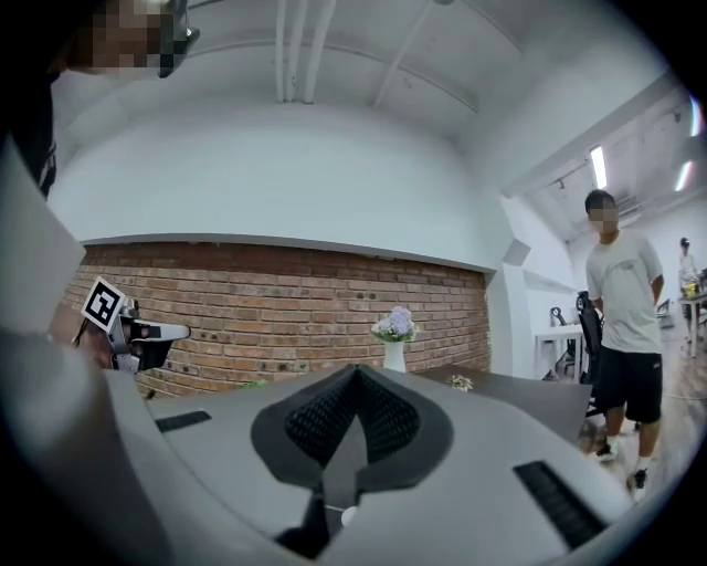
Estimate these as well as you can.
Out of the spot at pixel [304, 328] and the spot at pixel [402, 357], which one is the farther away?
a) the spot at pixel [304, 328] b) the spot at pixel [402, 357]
a) the spot at pixel [304, 328]

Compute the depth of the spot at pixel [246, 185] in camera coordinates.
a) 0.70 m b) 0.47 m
a) 0.70 m

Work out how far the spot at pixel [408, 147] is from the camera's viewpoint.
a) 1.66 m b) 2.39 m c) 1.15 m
c) 1.15 m

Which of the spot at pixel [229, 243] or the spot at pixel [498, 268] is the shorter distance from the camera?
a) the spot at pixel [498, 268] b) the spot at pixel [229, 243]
b) the spot at pixel [229, 243]

